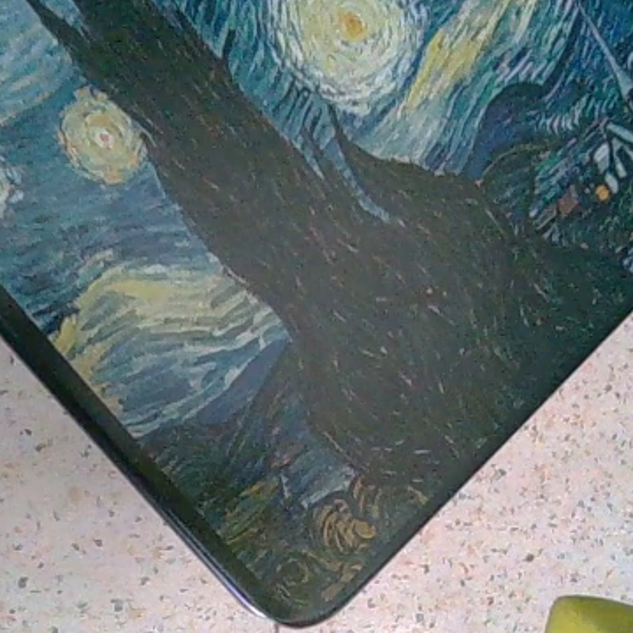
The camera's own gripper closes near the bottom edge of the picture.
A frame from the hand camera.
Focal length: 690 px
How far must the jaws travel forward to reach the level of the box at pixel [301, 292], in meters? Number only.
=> 0.057
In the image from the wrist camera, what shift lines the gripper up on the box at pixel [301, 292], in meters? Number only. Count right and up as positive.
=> [0.008, 0.028]
